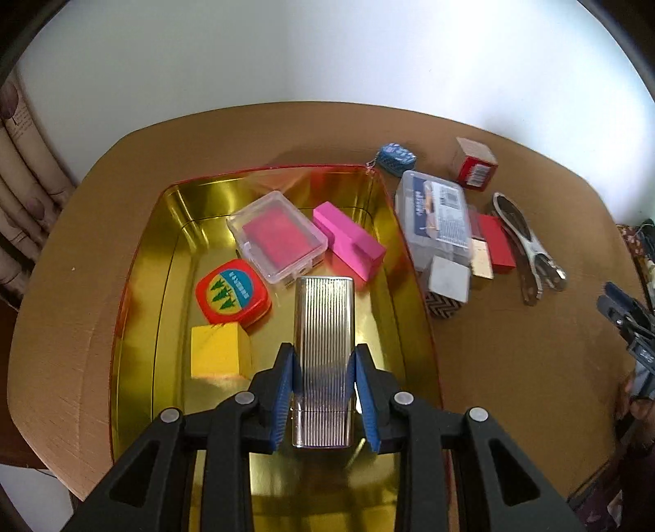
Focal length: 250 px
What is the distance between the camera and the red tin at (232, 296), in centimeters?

Maybe 15 cm.

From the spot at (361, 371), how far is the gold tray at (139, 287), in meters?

0.15 m or so.

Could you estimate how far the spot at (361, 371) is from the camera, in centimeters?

The camera is 10 cm from the spot at (361, 371).

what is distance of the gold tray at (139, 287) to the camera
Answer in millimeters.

139 mm from the camera.

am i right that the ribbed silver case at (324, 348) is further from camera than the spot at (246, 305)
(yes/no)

No.

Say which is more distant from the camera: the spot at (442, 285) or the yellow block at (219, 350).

Farther: the spot at (442, 285)

